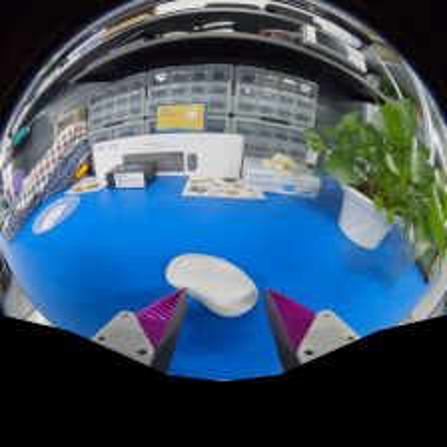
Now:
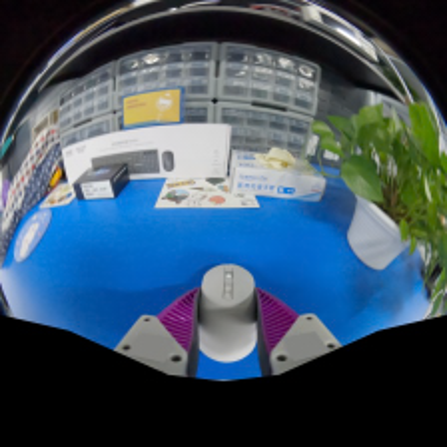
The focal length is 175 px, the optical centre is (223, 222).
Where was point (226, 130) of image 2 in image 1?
[240, 139]
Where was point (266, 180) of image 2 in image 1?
[271, 178]
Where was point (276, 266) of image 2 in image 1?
[277, 236]
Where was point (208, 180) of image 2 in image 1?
[224, 179]
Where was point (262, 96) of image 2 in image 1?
[269, 112]
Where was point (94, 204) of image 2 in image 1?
[125, 192]
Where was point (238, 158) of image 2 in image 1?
[249, 161]
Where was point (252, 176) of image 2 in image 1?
[260, 175]
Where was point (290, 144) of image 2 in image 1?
[292, 153]
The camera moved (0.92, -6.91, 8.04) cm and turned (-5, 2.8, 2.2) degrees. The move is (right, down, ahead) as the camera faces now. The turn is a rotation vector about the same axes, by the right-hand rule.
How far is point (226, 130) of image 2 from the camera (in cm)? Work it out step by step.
Match in image 1: (240, 139)
Lens distortion: too large to triangulate
Estimated depth ≈ 35.7 cm
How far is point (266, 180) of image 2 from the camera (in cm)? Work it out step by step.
Match in image 1: (271, 178)
Lens distortion: small
With the camera's turn undone = (271, 178) rotated by (5, -2.8, -2.2) degrees = (261, 160)
Parallax in y = 160 - 180 = -20 px
Pixels from centre = 160 - 222 = -62 px
Depth = (focal length * move down - pixels from centre * move ahead) / parallax = (175 * (-6.91) - (-62) * 8.04) / (-20) = (-1209.25 - (-498.48)) / (-20) = -710.77 / (-20) = 35.5 cm
